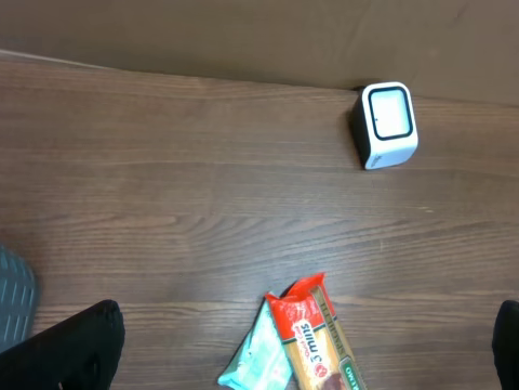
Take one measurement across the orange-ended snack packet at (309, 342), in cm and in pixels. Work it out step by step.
Real size: about 8.4 cm
Endpoints: (285, 352), (342, 330)
Size in the image = sqrt((342 - 285)^2 + (352 - 330)^2) = 61 px
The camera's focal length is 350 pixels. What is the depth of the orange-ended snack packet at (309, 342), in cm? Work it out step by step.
Depth = focal length * real size / size in the image = 350 * 8.4 / 61 = 48.2 cm
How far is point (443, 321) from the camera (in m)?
0.548
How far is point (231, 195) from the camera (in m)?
0.551
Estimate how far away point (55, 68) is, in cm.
56.6
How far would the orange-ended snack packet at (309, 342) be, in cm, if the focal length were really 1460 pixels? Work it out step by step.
Depth = focal length * real size / size in the image = 1460 * 8.4 / 61 = 201.0 cm
